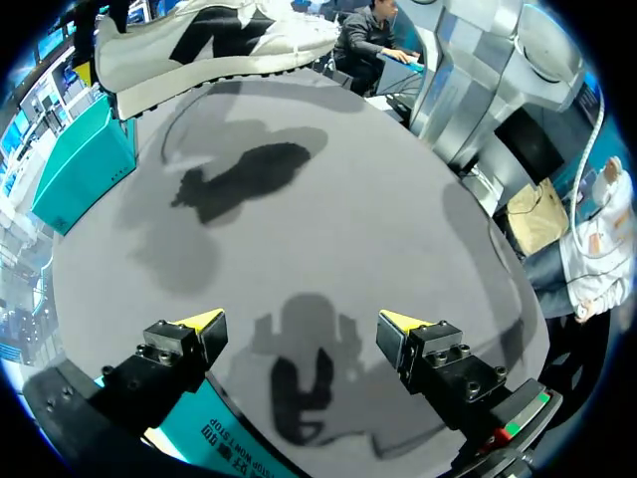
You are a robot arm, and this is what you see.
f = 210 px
What is the distance between the camera and the point at (204,382)? No need to be exact. Write numbers in words.
=> Twenty centimetres.
What is the distance between the camera and the point at (407,146)? No need to be exact. Write numbers in words.
=> Forty-one centimetres.
What is the distance between the camera and the point at (342,59)? No need to be exact. Write numbers in words.
=> One hundred fifteen centimetres.
